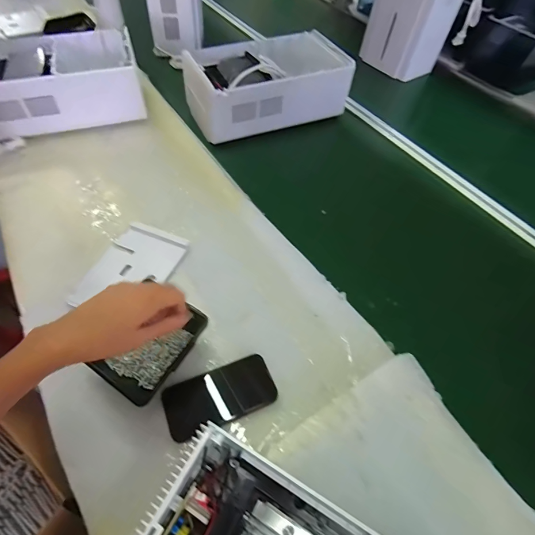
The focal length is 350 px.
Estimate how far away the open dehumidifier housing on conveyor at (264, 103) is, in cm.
87.8
